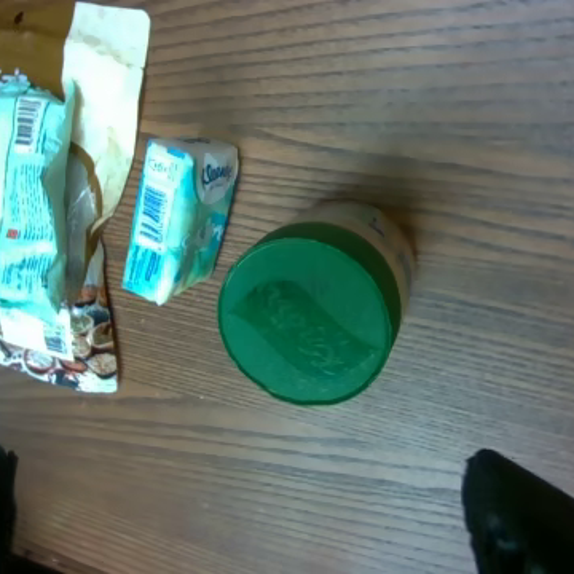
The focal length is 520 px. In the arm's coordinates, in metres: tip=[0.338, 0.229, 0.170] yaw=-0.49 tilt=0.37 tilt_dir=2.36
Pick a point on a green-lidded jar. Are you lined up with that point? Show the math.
Green-lidded jar: at (314, 292)
Where the gripper would land: (347, 305)
Offset right in the image: about -0.011 m
Offset up in the image: about 0.004 m
Image right, in the arm's axes = (cos(yaw), sin(yaw)) = (cos(-0.49), sin(-0.49)) = (0.882, -0.471)
Image up, in the arm's axes = (-sin(yaw), cos(yaw)) = (0.471, 0.882)
Move = offset right * image right + offset up * image up = -0.011 * (0.882, -0.471) + 0.004 * (0.471, 0.882) = (-0.008, 0.009) m
Target = tip + move = (0.338, 0.229) + (-0.008, 0.009) = (0.330, 0.238) m
Length of the move = sqrt((-0.008)^2 + 0.009^2) = 0.012 m
Lined up (within 0.02 m)? 0.012 < 0.02, so yes
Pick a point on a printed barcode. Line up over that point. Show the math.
Printed barcode: at (27, 104)
Where the gripper would land: (347, 305)
Offset right in the image: about -0.179 m
Offset up in the image: about 0.066 m
Image right, in the arm's axes = (cos(yaw), sin(yaw)) = (cos(-0.49), sin(-0.49)) = (0.882, -0.471)
Image up, in the arm's axes = (-sin(yaw), cos(yaw)) = (0.471, 0.882)
Move = offset right * image right + offset up * image up = -0.179 * (0.882, -0.471) + 0.066 * (0.471, 0.882) = (-0.127, 0.143) m
Target = tip + move = (0.338, 0.229) + (-0.127, 0.143) = (0.211, 0.372) m
Length of the move = sqrt((-0.127)^2 + 0.143^2) = 0.191 m
Lined up before moving (within 0.02 m)? 0.191 >= 0.02, so no
